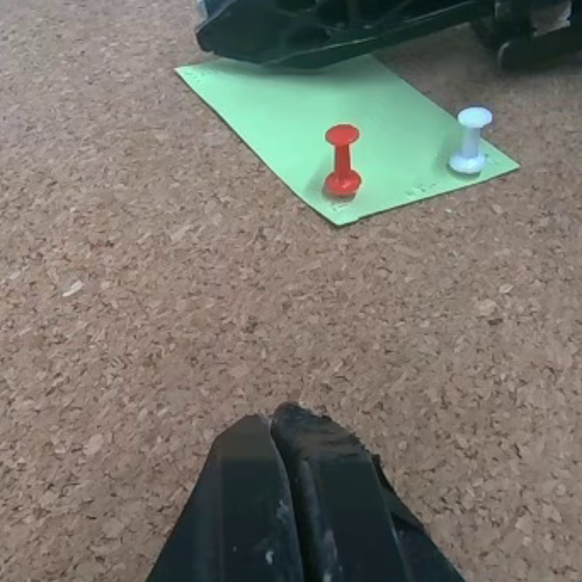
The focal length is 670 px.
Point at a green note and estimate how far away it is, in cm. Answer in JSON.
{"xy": [281, 111], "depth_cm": 16.4}
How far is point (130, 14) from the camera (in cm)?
20.0
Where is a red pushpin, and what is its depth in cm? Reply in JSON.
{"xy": [342, 182], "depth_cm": 14.1}
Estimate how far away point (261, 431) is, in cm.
9.4
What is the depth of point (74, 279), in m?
0.130
